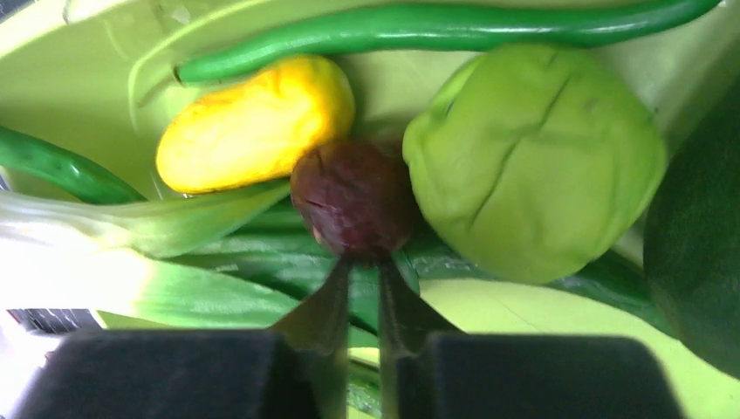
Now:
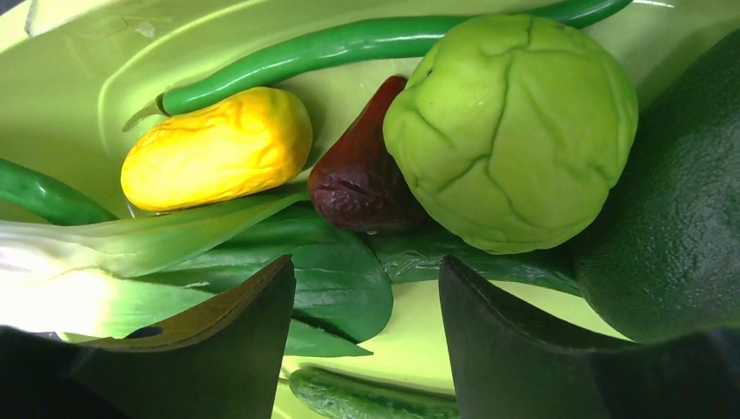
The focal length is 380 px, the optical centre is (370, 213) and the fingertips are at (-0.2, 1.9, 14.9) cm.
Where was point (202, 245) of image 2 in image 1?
[223, 229]
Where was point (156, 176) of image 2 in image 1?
[192, 152]
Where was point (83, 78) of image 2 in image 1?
[117, 60]
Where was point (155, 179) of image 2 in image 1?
[191, 155]
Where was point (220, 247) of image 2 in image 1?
[248, 231]
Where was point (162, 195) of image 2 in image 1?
[197, 172]
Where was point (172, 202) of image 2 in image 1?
[207, 180]
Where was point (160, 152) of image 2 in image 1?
[196, 127]
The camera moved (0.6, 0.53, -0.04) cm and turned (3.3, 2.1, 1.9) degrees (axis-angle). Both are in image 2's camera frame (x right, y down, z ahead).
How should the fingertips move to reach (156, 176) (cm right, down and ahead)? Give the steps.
Same point in image 1: (192, 152)
Lens distortion: too large to triangulate
Estimated depth: about 16.8 cm
Right of the camera = (x - centre x) * depth / focal length = (156 - 370) * 16.8 / 380 = -9.5 cm
Down from the camera = (y - centre y) * depth / focal length = (176 - 213) * 16.8 / 380 = -1.6 cm
Offset = (right, down, depth) - fingertips = (-9.5, -1.6, 16.8) - (-0.2, 1.9, 14.9) = (-9.3, -3.5, 1.9) cm
Would the fingertips close on that exact spot? no
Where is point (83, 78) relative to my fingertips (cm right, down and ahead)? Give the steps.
Same point in image 1: (117, 60)
Lens distortion: small, but the point shifts too little to triangulate reliably
Estimated depth: about 17.6 cm
Right of the camera: about -13.5 cm
Down from the camera: about -6.3 cm
Offset = (right, down, depth) - fingertips = (-13.5, -6.3, 17.6) - (-0.2, 1.9, 14.9) = (-13.3, -8.2, 2.7) cm
Would the fingertips close on that exact spot? no
